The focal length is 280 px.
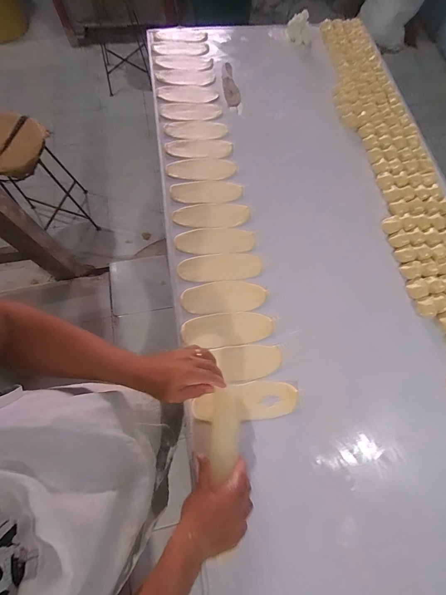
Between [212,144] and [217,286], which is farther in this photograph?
[212,144]

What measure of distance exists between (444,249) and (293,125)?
51.9 centimetres

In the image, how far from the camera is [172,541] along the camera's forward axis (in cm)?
39.8

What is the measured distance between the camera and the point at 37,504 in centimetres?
20.6

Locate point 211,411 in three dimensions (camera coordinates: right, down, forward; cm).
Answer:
(-2.1, 22.1, 54.4)

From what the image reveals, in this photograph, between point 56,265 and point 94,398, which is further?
point 56,265

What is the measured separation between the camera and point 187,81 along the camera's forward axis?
88.6 centimetres

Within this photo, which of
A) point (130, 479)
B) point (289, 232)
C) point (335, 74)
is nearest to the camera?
point (130, 479)

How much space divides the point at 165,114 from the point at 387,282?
0.771 metres

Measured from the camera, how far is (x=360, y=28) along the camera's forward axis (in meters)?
1.009

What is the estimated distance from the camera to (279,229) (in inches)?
27.76

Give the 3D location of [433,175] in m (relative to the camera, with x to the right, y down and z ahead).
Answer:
(0.584, -0.336, 0.779)

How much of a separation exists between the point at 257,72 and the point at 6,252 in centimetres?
125.0

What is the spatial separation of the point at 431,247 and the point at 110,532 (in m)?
0.845

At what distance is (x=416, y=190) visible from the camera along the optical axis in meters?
0.759

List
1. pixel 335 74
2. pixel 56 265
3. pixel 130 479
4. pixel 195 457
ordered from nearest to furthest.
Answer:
1. pixel 130 479
2. pixel 195 457
3. pixel 335 74
4. pixel 56 265

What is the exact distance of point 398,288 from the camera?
26.81 inches

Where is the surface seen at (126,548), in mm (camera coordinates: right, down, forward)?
(-118, 306, 343)

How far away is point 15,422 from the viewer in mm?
239

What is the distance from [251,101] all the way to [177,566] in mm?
1087

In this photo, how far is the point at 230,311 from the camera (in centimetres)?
63.1

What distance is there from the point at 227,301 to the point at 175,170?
391mm

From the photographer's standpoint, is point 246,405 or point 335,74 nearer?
point 246,405
